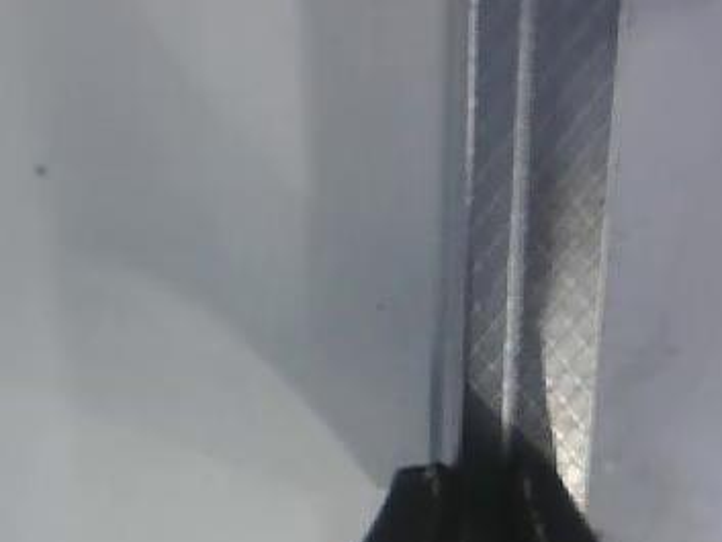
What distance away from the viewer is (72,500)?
5.00 inches

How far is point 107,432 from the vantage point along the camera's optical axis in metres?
0.12

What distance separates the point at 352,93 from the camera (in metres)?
0.11

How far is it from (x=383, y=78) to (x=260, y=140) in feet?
0.05

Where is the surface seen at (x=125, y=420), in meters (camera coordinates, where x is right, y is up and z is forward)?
(-0.028, -0.018, 0.122)

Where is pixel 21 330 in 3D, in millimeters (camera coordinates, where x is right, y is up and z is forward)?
(-38, -7, 118)

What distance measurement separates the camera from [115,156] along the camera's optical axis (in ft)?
0.36

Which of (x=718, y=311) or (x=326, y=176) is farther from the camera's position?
(x=718, y=311)

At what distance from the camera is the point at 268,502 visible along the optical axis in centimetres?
12.7

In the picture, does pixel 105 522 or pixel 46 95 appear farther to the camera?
pixel 105 522

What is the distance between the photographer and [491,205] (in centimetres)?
11.7

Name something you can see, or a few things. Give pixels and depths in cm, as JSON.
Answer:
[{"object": "metal frame strip", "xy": [540, 230], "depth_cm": 12.1}]

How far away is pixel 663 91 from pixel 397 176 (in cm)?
3.5

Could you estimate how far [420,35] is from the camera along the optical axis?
0.11 m

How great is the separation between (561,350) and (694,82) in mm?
37

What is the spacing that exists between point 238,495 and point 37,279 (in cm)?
3.5

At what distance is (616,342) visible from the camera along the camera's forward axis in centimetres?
13.2
